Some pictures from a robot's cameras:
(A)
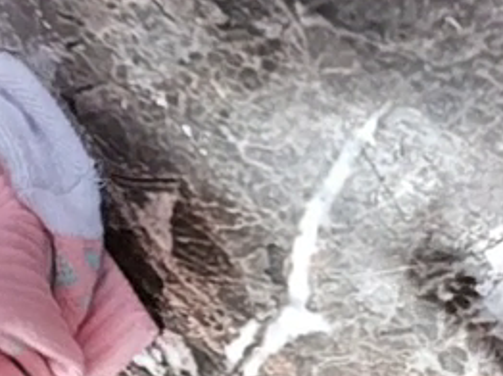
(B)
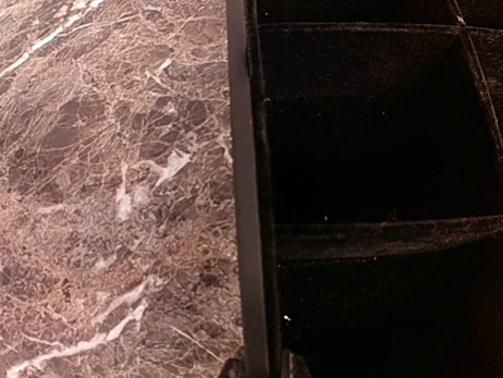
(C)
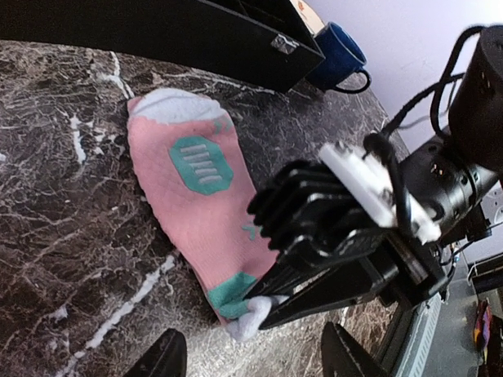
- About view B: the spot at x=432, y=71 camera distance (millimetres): 142
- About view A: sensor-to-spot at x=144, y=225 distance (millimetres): 153
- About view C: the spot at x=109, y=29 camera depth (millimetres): 190
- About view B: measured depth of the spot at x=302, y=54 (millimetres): 135
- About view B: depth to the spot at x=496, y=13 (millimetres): 178
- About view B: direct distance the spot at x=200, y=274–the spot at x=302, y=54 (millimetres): 100
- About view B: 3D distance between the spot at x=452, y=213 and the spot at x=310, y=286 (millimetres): 65
